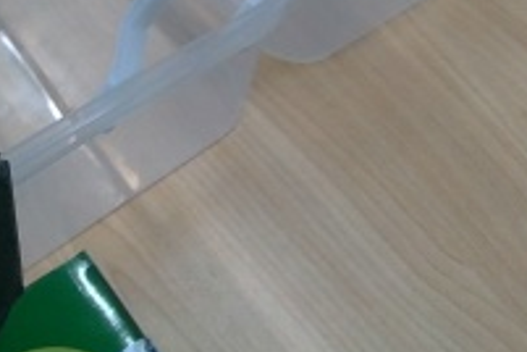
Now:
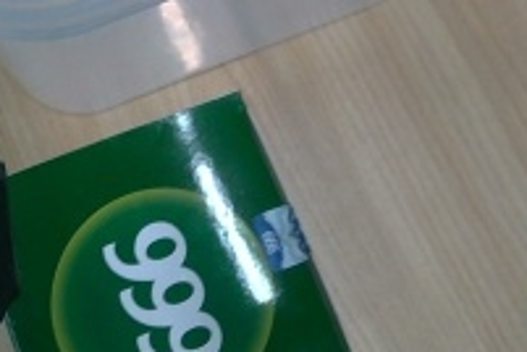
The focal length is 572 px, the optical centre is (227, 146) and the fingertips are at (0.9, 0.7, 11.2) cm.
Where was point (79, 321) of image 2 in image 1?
out of view
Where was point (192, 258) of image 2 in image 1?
out of view
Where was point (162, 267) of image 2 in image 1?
out of view
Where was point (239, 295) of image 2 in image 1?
out of view
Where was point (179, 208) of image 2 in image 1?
out of view
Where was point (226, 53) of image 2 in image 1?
[102, 210]
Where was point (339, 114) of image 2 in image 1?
[213, 236]
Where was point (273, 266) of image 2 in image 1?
out of view
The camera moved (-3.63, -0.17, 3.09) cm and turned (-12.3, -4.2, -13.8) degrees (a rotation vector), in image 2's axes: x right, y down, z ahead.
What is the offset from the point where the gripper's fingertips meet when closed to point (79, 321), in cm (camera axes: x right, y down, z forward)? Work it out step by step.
In image 1: out of view, so can't triangulate
Estimated depth ≈ 13.7 cm
Right of the camera = (x - centre x) × depth / focal length = (79 - 227) × 13.7 / 572 = -3.5 cm
Down from the camera = (y - centre y) × depth / focal length = (321 - 146) × 13.7 / 572 = 4.2 cm
Offset = (right, down, depth) - fingertips = (-3.5, 4.2, 13.7) - (0.9, 0.7, 11.2) = (-4.4, 3.5, 2.5) cm
Between the fingers? no
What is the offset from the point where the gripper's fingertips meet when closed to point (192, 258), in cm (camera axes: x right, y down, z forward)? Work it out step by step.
In image 1: out of view, so can't triangulate
Estimated depth ≈ 14.2 cm
Right of the camera = (x - centre x) × depth / focal length = (192 - 227) × 14.2 / 572 = -0.9 cm
Down from the camera = (y - centre y) × depth / focal length = (258 - 146) × 14.2 / 572 = 2.8 cm
Offset = (right, down, depth) - fingertips = (-0.9, 2.8, 14.2) - (0.9, 0.7, 11.2) = (-1.8, 2.1, 3.0) cm
Between the fingers? no
